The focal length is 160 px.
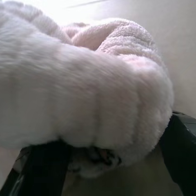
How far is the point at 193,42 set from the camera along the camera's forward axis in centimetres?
12.4

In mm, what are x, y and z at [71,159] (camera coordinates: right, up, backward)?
(-12, -29, -74)

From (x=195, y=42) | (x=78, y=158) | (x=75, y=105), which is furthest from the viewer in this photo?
(x=195, y=42)

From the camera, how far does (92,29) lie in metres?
0.089

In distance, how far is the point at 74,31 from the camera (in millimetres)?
94

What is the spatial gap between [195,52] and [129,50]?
0.245 feet

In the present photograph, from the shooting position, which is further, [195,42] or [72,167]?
[195,42]

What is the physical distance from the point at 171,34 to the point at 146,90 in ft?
0.341

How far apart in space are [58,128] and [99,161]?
0.088 feet

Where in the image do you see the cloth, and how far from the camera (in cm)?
(91,81), 5.2 cm

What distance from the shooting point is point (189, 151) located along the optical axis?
63 mm

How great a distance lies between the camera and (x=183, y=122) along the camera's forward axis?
6.7 centimetres

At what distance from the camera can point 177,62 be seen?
0.383ft

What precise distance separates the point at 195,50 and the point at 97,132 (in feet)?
0.351

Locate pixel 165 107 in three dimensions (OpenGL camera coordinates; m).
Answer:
(0.026, -0.004, -0.061)

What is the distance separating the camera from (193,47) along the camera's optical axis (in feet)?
0.398

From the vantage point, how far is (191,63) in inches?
4.45

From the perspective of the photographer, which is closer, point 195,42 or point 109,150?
point 109,150
